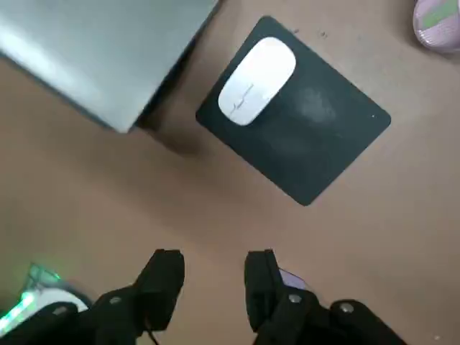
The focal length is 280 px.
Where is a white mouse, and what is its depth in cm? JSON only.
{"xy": [267, 66], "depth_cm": 33.1}
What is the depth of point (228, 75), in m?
0.367
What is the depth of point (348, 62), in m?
0.336
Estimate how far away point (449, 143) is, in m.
0.341
